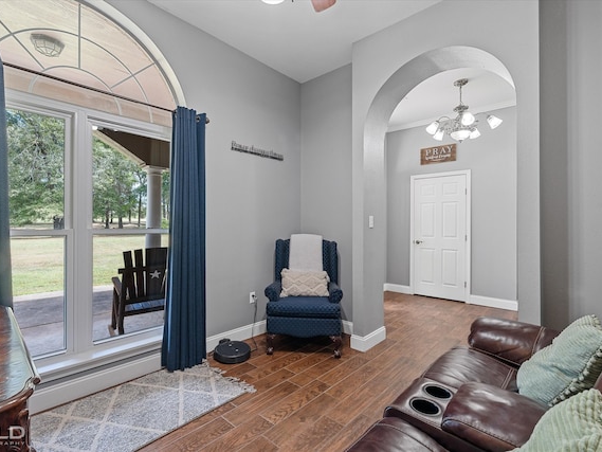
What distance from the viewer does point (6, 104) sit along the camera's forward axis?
1.91 metres

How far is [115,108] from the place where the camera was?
2396mm

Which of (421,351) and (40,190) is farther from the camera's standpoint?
(421,351)

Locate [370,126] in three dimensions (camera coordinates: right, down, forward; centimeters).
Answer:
(68, -98, 307)

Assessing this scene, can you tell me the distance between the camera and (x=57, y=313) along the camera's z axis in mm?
2195

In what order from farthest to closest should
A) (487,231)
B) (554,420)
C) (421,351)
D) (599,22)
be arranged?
(487,231) → (421,351) → (599,22) → (554,420)

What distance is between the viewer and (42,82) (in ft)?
6.67

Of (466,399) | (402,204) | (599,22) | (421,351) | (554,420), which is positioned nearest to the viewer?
(554,420)

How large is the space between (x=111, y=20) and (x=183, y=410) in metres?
2.87

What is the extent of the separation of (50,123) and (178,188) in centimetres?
95

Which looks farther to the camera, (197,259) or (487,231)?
(487,231)

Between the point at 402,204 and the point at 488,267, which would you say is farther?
the point at 402,204

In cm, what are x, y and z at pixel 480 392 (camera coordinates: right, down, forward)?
(65, 61, 115)

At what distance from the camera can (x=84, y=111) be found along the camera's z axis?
222 centimetres

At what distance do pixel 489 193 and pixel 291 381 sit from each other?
4.10 metres

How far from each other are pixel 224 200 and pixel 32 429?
2.10 meters

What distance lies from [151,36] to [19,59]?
92 cm

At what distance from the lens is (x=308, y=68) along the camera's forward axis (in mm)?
3542

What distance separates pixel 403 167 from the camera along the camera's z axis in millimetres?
5632

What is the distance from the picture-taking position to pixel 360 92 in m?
3.04

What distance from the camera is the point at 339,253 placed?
3559 mm

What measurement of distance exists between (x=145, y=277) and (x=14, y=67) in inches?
66.8

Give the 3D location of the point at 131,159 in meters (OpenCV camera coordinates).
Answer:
(-1.43, -0.56, 2.55)
